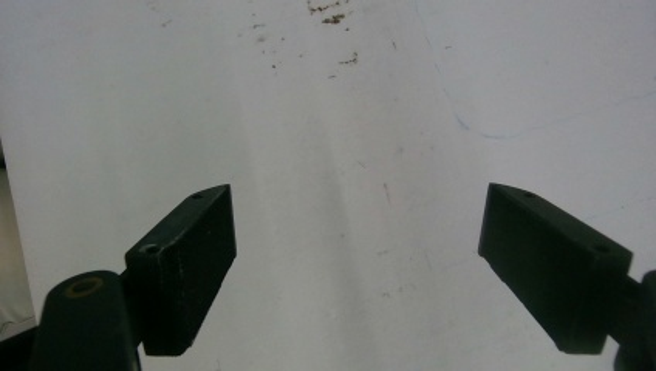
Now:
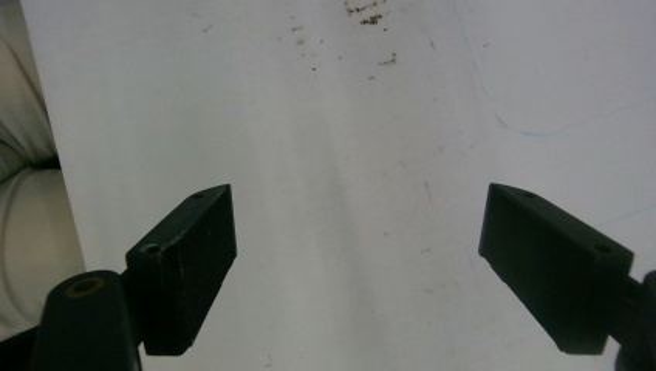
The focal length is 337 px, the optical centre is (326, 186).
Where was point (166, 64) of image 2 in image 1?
[122, 57]
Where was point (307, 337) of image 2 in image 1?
[258, 342]
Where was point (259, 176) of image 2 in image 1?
[213, 174]
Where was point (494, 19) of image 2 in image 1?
[456, 22]
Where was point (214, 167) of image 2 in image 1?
[167, 164]
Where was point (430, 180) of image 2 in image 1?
[390, 180]
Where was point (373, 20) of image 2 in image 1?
[335, 20]
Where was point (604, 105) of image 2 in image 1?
[563, 110]
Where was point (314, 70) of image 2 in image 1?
[274, 67]
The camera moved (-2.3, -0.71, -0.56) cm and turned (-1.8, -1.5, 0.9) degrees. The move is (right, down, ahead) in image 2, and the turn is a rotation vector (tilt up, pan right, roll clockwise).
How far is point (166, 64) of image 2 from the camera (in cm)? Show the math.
Match in image 1: (122, 57)
Lens distortion: small
Corrected for the turn = (122, 57) rotated by (1.8, 1.5, -0.9) degrees = (129, 50)
Disparity in x = 129 - 166 = -37 px
Pixels from centre = 129 - 326 = -197 px
Depth = (focal length * move right - pixels from centre * move ahead) / disparity = (337 * (-2.3) - (-197) * (-0.56)) / (-37) = (-775.1 - 110.32) / (-37) = -885.42 / (-37) = 23.9 cm
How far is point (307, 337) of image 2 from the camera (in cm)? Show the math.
Match in image 1: (258, 342)
Lens distortion: small
Corrected for the turn = (258, 342) rotated by (1.8, 1.5, -0.9) degrees = (270, 330)
Disparity in x = 270 - 307 = -37 px
Pixels from centre = 270 - 326 = -56 px
Depth = (focal length * move right - pixels from centre * move ahead) / disparity = (337 * (-2.3) - (-56) * (-0.56)) / (-37) = (-775.1 - 31.36) / (-37) = -806.46 / (-37) = 21.8 cm
